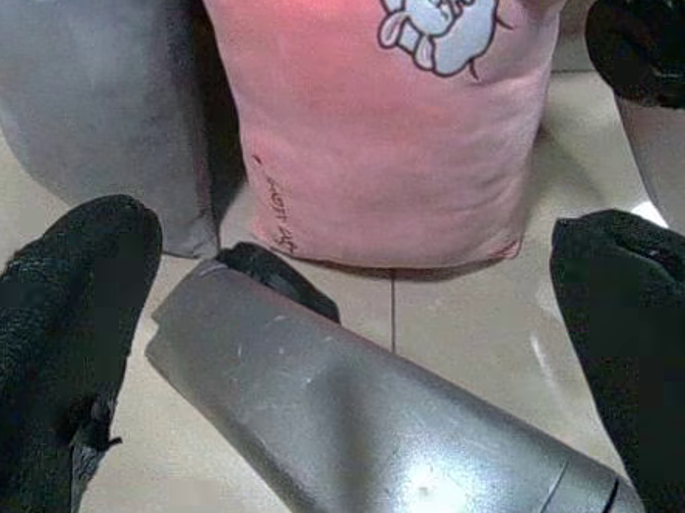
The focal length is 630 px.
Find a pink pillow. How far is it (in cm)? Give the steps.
Position in the image: (387, 59)
Endpoints: (222, 52), (550, 58)
Apparent span = √((550 - 222)² + (58 - 52)²) = 328 px
Actual span ≈ 23.3 cm
Distance = focal length · actual span / apparent span = 630 · 23.3 / 328 = 44.8 cm
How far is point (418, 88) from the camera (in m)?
0.426
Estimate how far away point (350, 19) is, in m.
0.407
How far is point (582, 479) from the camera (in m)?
0.155
